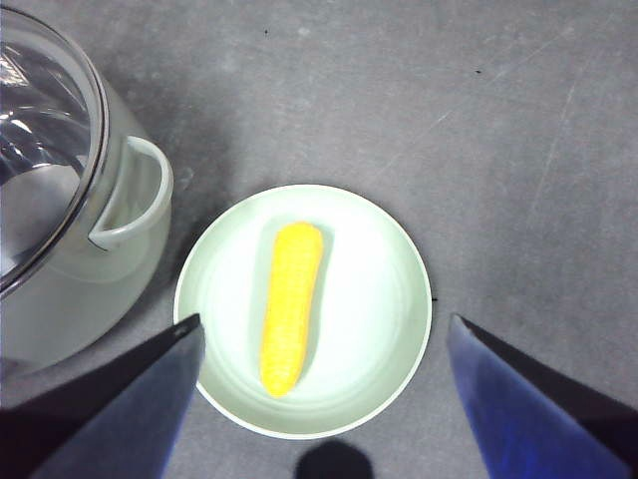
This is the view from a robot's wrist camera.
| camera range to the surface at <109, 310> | 0.327 m |
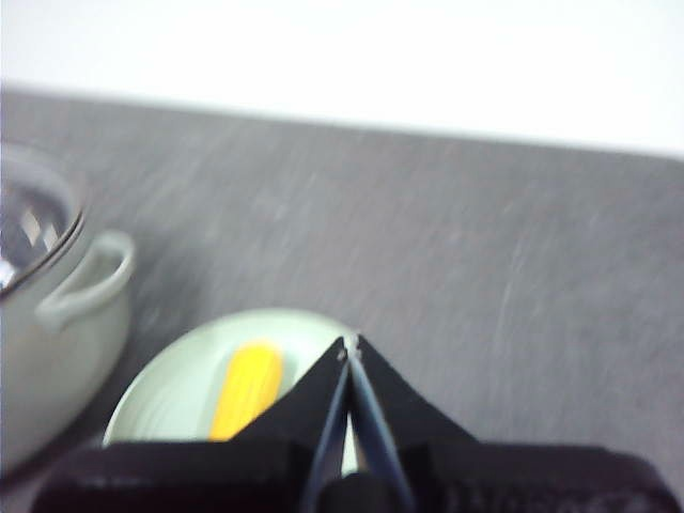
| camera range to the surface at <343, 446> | 0.114 m |
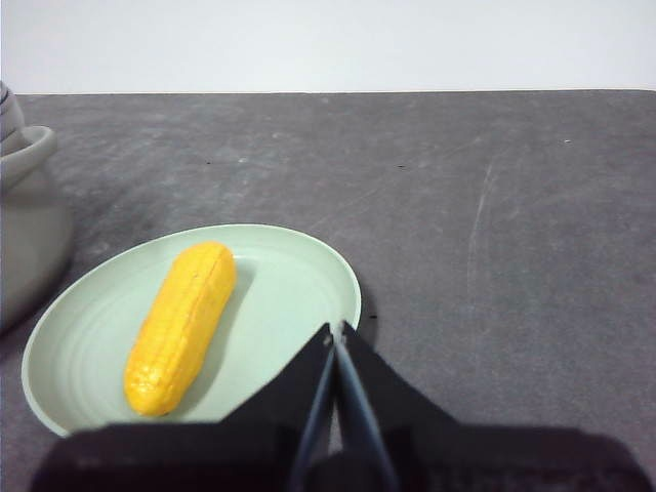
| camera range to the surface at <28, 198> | 0.294 m |
